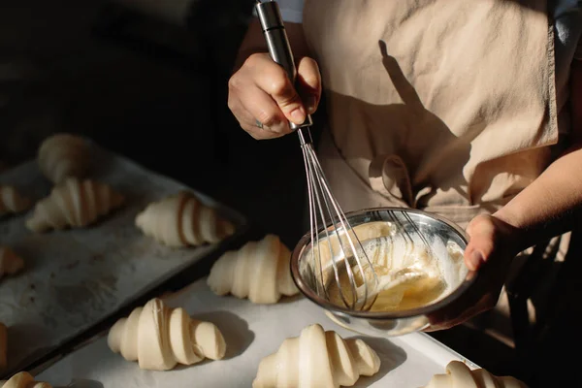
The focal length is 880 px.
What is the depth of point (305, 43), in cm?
94.0
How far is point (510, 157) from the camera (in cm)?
88.1
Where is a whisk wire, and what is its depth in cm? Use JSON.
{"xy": [345, 228], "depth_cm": 78.2}
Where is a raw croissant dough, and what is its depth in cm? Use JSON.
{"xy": [165, 338], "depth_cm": 88.1}
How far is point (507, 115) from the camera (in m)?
0.843
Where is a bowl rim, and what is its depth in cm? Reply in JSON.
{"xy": [381, 313], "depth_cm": 67.8}
